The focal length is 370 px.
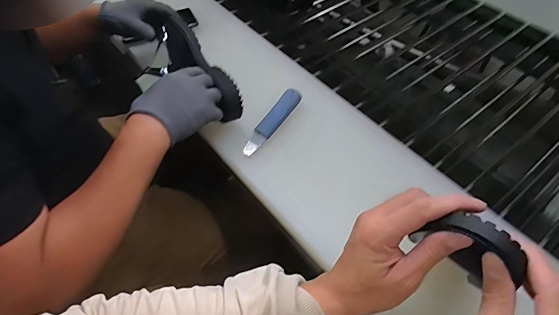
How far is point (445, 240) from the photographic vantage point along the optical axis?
0.300 meters

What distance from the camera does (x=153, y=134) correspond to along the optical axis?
452 millimetres

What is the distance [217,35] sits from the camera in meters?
0.730

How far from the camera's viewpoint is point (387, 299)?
32.5 centimetres

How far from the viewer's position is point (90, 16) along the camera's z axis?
26.33 inches

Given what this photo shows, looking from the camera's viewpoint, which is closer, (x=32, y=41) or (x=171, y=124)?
(x=171, y=124)

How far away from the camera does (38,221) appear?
376mm

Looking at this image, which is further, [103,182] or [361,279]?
[103,182]

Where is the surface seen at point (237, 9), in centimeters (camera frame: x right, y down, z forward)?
(-10.7, -37.6, 93.0)

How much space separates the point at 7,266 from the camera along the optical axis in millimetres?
363

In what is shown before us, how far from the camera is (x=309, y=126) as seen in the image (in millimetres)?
630

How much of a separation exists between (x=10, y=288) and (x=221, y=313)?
22.3 cm

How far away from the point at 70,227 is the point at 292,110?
37.9 cm

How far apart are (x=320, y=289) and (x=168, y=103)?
303 millimetres

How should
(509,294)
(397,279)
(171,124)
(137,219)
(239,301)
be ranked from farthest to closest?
(137,219) > (171,124) > (239,301) > (397,279) > (509,294)

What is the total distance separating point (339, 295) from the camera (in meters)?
0.339

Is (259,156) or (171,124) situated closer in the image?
(171,124)

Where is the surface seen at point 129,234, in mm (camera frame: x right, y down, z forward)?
(-258, 132, 629)

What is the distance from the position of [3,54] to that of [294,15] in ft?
2.112

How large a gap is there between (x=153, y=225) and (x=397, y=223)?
0.493 meters

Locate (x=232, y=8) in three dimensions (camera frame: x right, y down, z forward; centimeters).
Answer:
(-12.1, -37.9, 93.2)

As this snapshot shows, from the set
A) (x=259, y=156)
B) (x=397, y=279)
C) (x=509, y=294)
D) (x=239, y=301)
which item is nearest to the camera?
(x=509, y=294)

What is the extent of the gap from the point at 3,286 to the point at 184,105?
0.281 m
